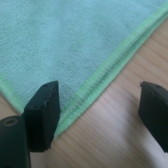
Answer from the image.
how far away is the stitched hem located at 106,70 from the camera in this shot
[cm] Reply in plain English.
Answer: That's 11.2 cm.
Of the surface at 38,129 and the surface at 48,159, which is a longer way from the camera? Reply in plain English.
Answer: The surface at 48,159 sits farther back.
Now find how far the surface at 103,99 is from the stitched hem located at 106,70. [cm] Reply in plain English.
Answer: Around 2.2 cm.
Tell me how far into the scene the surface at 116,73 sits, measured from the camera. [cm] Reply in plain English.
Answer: That's 12.0 cm.
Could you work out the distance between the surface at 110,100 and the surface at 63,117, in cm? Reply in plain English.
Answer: Around 3.7 cm, point to point.
